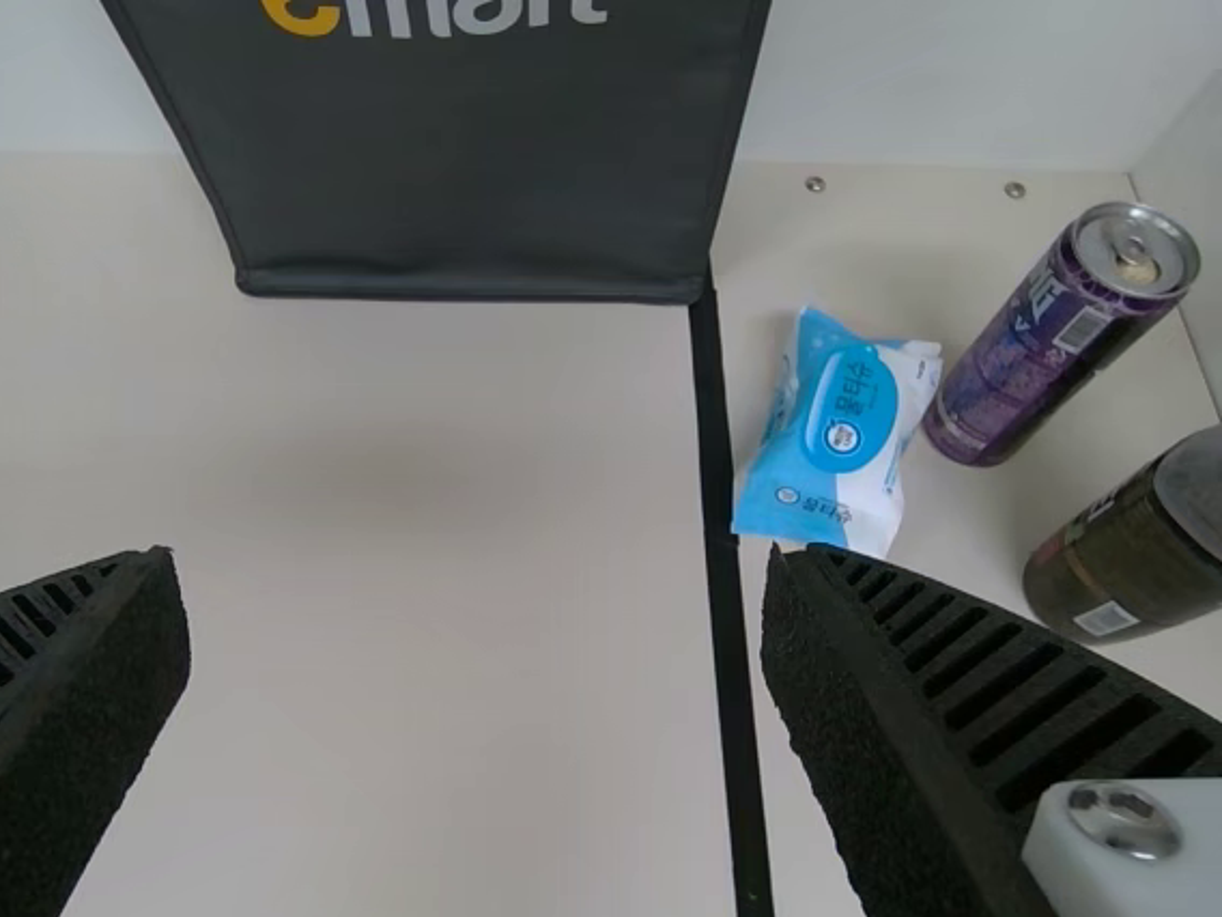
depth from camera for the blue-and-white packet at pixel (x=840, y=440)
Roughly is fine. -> Around 44 cm
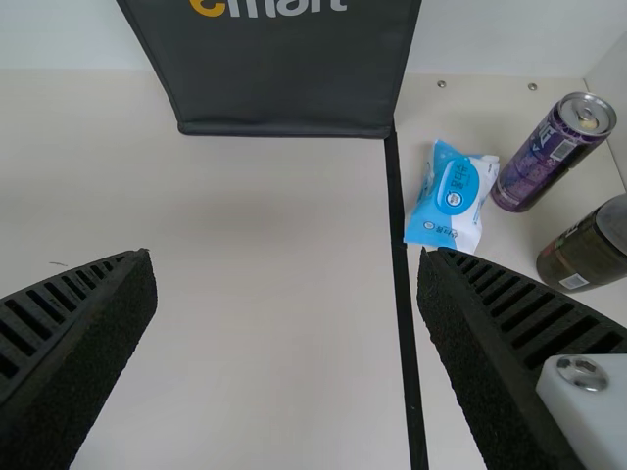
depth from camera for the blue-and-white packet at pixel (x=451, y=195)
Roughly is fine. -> Around 45 cm
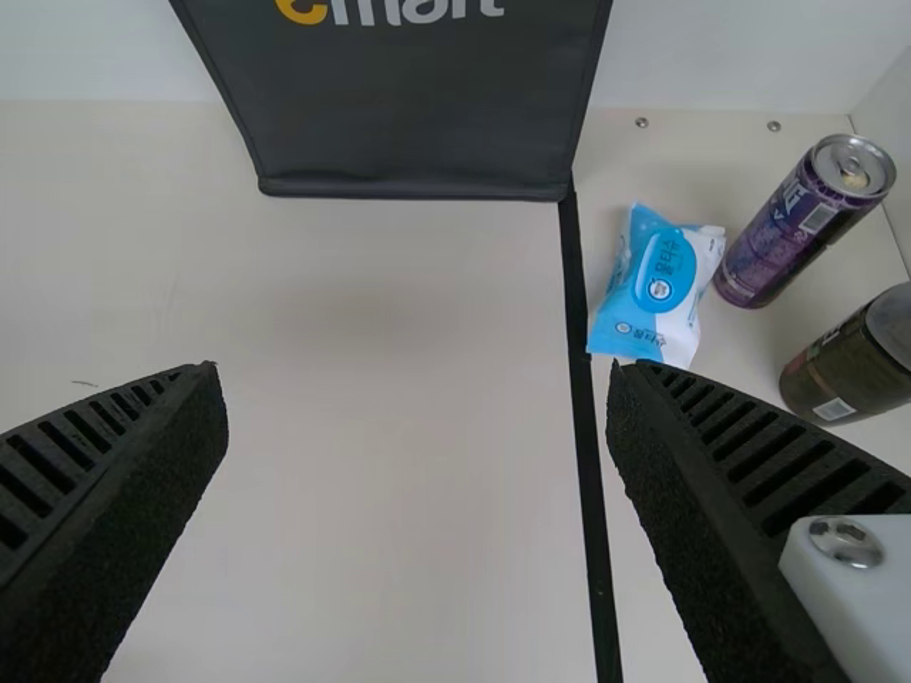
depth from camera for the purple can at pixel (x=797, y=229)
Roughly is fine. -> Around 41 cm
